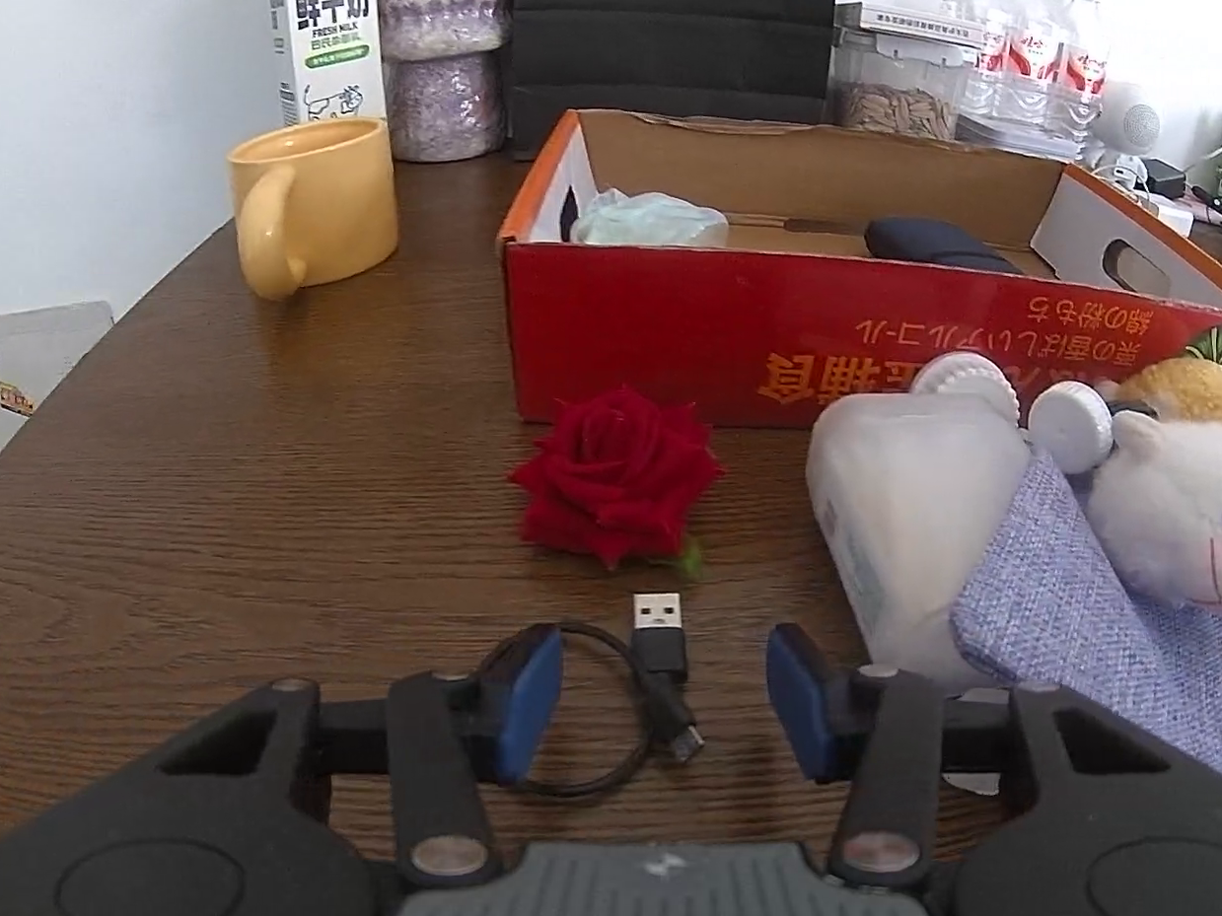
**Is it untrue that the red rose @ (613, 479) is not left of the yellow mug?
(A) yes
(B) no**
B

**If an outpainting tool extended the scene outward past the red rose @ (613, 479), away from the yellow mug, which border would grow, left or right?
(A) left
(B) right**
B

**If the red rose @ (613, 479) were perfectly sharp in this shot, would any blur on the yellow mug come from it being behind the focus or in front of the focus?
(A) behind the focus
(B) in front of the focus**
A

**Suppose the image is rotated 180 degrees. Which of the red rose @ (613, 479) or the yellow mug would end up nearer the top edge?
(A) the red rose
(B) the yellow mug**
A

